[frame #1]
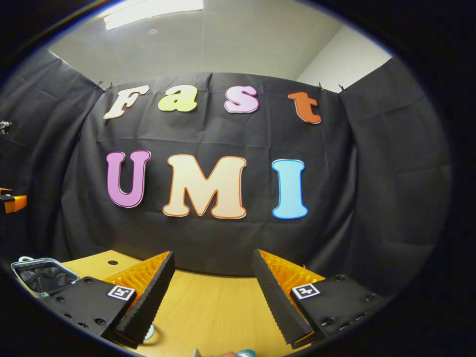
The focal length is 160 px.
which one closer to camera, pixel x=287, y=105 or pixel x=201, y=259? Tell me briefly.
Pixel x=201, y=259 is nearer.

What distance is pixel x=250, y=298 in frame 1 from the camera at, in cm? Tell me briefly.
Looks like 46.0 cm.

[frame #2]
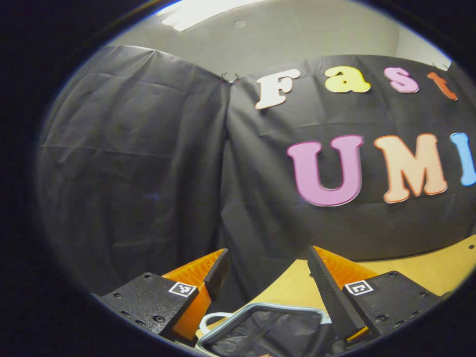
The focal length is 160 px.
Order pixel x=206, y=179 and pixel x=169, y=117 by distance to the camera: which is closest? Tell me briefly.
Pixel x=169, y=117, it seems.

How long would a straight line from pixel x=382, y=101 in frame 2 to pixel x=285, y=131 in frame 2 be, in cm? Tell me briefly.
That's roughly 48.5 cm.

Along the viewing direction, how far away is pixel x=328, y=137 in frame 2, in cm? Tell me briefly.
Depth: 54.4 cm.

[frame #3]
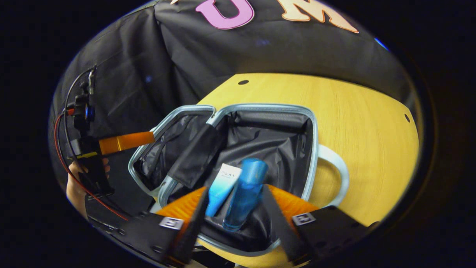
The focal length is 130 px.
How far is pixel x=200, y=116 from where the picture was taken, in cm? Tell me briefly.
The camera is 41.3 cm from pixel x=200, y=116.

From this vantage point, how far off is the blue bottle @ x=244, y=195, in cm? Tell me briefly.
It's roughly 12.2 cm from the lens.

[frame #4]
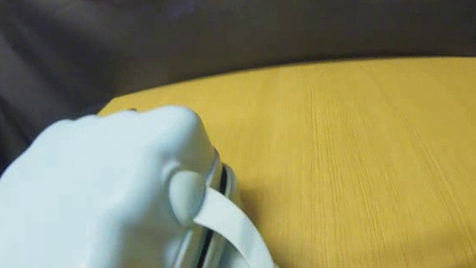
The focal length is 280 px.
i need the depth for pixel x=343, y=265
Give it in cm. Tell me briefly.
That's 19.5 cm.

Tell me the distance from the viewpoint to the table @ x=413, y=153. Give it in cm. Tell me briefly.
The table @ x=413, y=153 sits about 27.2 cm away.

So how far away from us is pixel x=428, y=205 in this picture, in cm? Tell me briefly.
21.3 cm.

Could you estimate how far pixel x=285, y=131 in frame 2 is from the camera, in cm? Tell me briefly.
Estimated at 66.8 cm.

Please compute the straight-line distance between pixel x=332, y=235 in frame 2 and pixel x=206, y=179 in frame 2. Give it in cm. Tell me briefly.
My estimate is 68.9 cm.

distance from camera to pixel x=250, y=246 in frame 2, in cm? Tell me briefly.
I'd say 80.7 cm.

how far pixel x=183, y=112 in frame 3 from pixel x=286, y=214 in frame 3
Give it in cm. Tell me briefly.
roughly 48.4 cm

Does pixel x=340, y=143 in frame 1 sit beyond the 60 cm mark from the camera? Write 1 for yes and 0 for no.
1

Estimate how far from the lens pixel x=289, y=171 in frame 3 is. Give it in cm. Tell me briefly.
22.7 cm, roughly.

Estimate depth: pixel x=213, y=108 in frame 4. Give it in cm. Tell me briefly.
Pixel x=213, y=108 in frame 4 sits about 48.3 cm away.

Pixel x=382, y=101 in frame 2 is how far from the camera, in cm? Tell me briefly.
Looks like 36.7 cm.

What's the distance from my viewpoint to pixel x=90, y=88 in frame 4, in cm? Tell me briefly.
65.3 cm or so.

